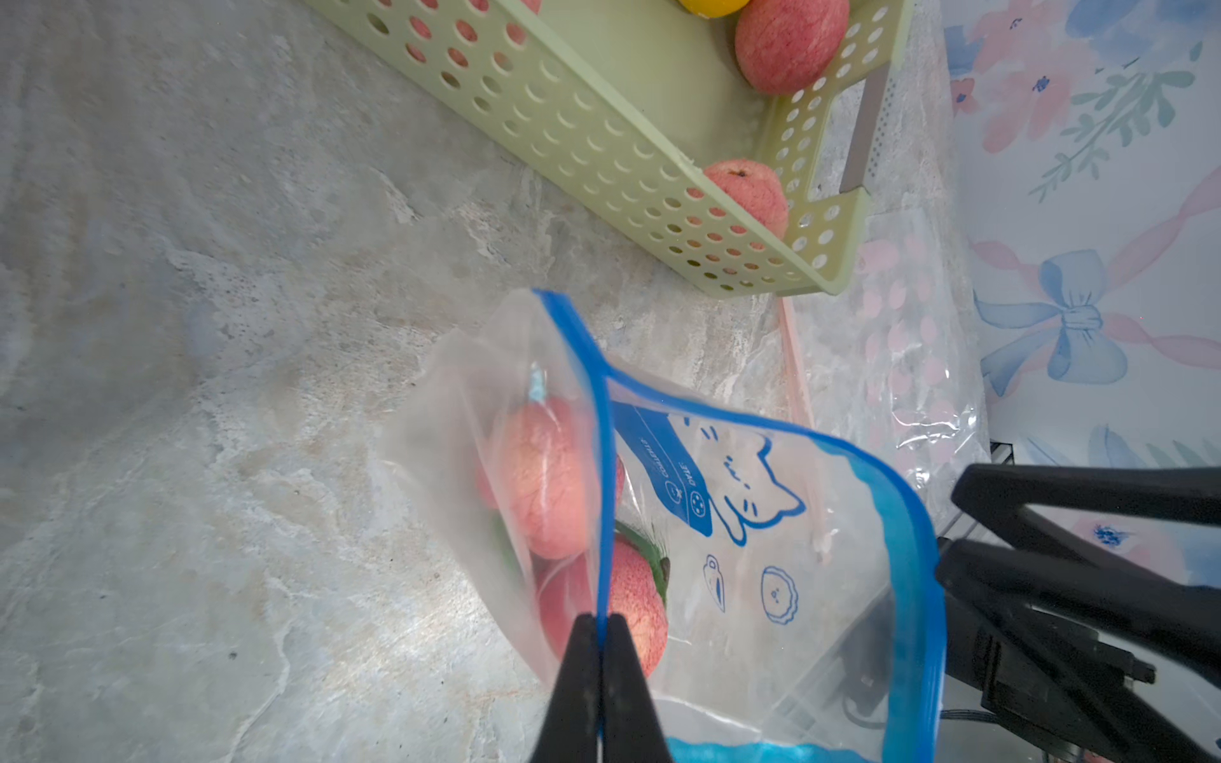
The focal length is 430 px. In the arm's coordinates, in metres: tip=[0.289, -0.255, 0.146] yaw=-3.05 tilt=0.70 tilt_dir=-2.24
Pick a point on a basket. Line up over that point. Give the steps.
Basket: at (595, 133)
Where the gripper would land: (468, 502)
Offset right in the image ≈ 0.038 m
Offset up in the image ≈ 0.151 m
Image right, in the arm's axes = (cos(yaw), sin(yaw)) = (cos(-3.05), sin(-3.05)) = (-0.996, -0.091)
Image up, in the arm's axes = (-sin(yaw), cos(yaw)) = (0.091, -0.996)
Move = offset right × image right + offset up × image up = 0.038 × (-0.996, -0.091) + 0.151 × (0.091, -0.996) = (-0.024, -0.154) m
Goal = tip + move = (0.289, -0.255) + (-0.024, -0.154) = (0.265, -0.409) m
Length of the move = √((-0.024)² + (-0.154)²) = 0.156 m
Already lined up (within 0.02 m)? 0.156 ≥ 0.02, so no
